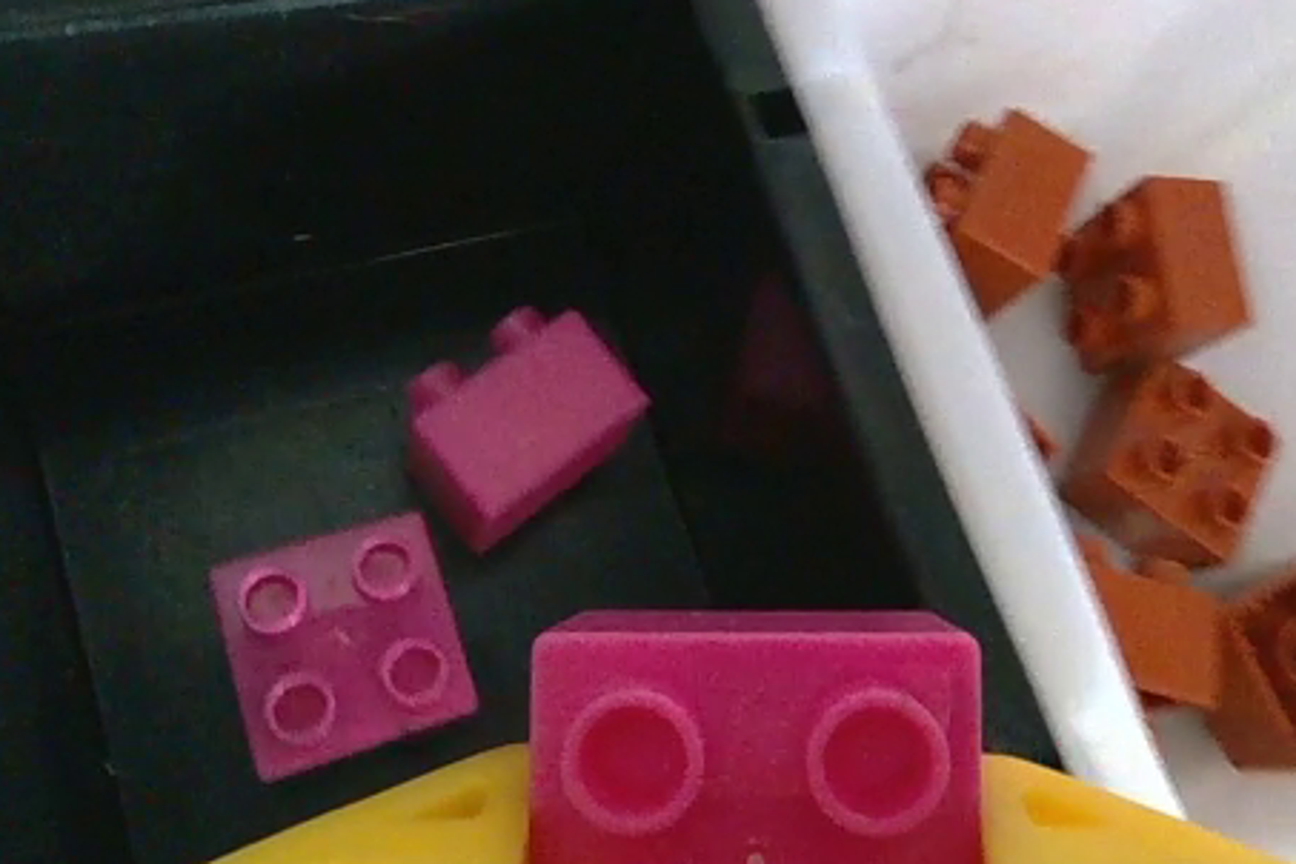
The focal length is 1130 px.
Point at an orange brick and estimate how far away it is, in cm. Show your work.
Position in the image: (1168, 467)
Edge pixels: (1084, 425), (1254, 501)
Apparent span = √((1254 − 1084)² + (501 − 425)²) = 186 px
True span ≈ 3.5 cm
Depth = focal length × true span ÷ apparent span = 1130 × 3.5 ÷ 186 = 21.3 cm
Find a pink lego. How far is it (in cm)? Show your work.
Position in the image: (753, 782)
Edge pixels: (530, 848), (979, 848)
Apparent span = 979 − 530 = 449 px
True span ≈ 3.0 cm
Depth = focal length × true span ÷ apparent span = 1130 × 3.0 ÷ 449 = 7.6 cm
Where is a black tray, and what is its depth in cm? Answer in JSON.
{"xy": [181, 198], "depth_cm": 15.9}
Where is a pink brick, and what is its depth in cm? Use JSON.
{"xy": [507, 439], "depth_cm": 16.9}
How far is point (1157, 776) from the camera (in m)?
0.133
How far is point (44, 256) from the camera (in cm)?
16.0
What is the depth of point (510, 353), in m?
0.172
